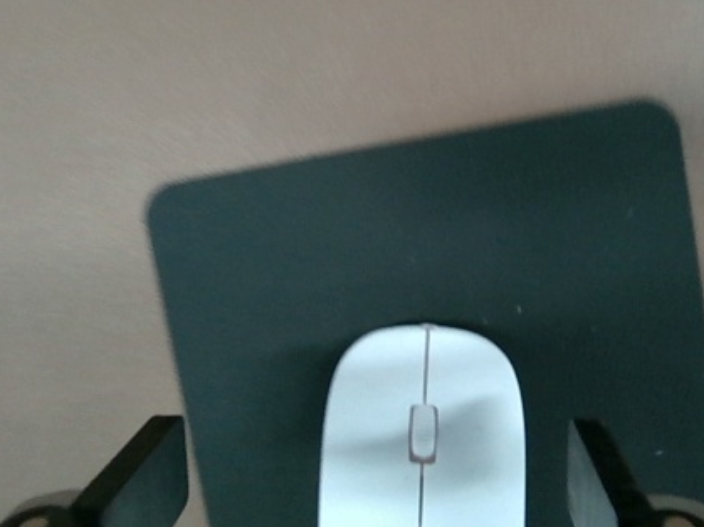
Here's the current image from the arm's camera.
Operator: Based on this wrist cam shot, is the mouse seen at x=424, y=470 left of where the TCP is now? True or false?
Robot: False.
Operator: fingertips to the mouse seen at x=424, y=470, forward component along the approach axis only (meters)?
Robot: About 0.012 m.
